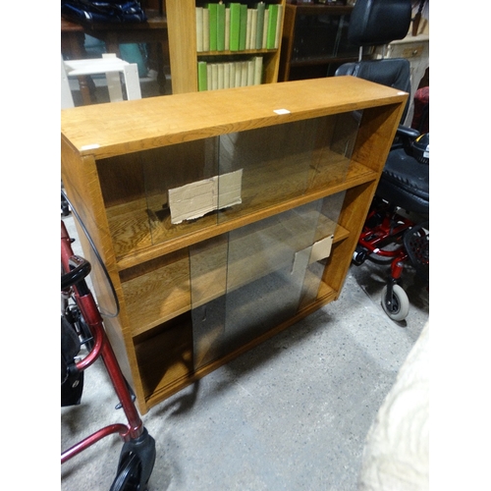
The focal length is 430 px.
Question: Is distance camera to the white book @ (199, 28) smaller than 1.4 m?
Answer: Nope

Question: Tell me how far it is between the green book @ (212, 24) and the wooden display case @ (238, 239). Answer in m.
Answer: 1.16

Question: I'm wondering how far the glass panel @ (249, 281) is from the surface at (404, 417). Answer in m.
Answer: 0.73

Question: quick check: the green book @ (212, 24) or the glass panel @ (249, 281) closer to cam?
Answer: glass panel

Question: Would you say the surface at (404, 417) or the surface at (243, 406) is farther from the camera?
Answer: surface at (243, 406)

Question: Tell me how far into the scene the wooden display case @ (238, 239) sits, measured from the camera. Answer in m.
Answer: 1.21

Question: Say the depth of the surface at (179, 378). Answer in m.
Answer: 1.28

